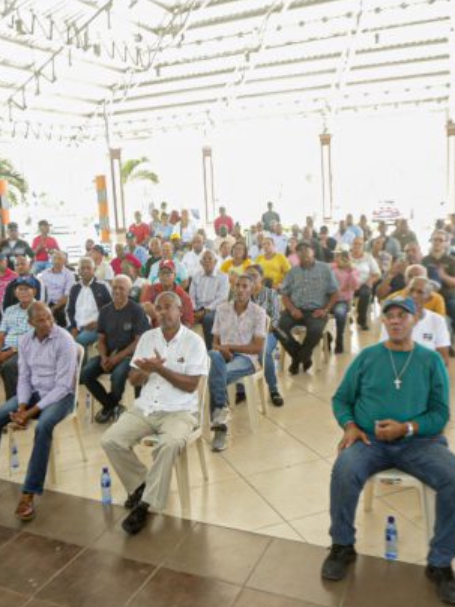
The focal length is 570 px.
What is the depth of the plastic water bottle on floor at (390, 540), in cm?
265.8
